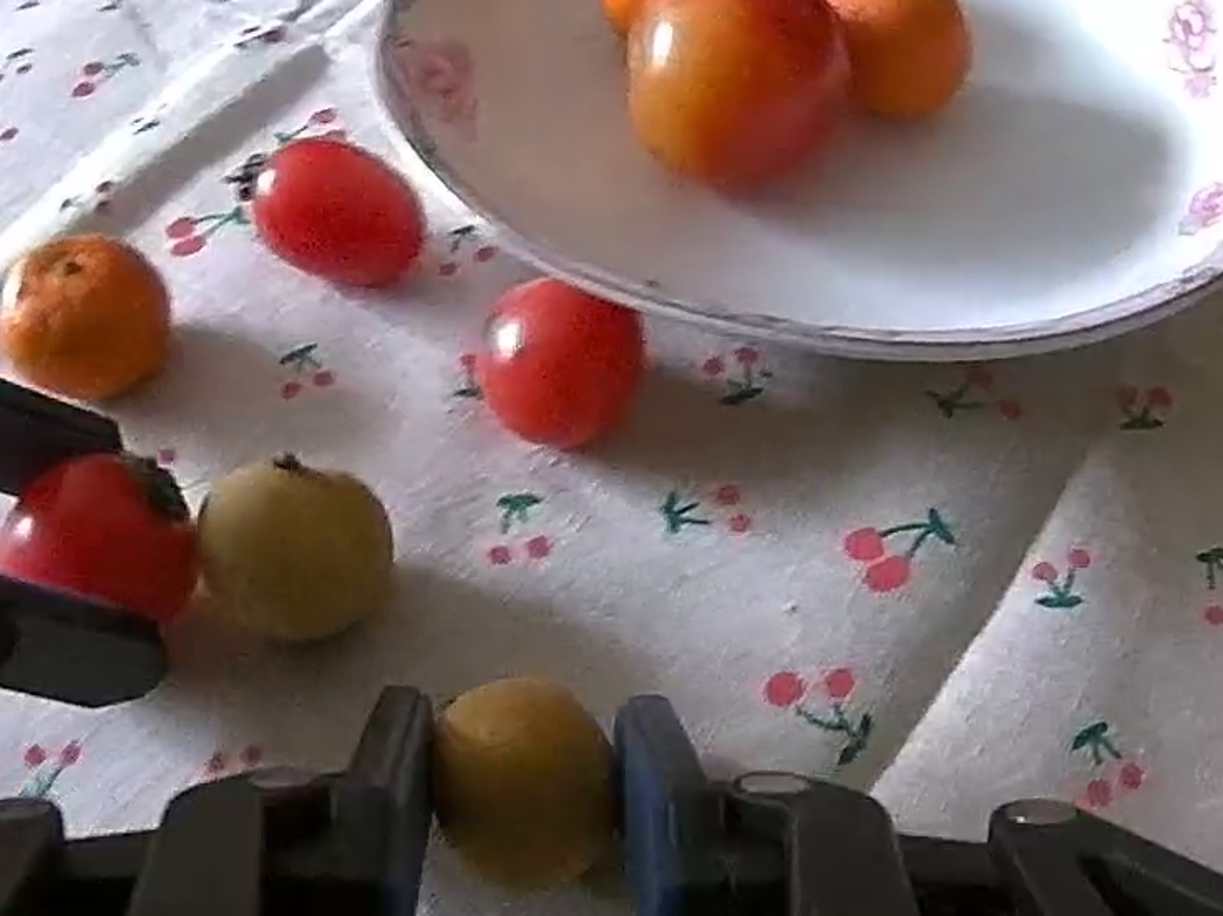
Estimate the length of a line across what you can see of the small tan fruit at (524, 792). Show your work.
True size: about 2.6 cm
Edges: (509, 677), (537, 888)
Apparent size = sqrt((537 - 509)^2 + (888 - 677)^2) = 213 px
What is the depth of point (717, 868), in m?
0.101
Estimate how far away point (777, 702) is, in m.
0.171
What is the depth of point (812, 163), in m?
0.230
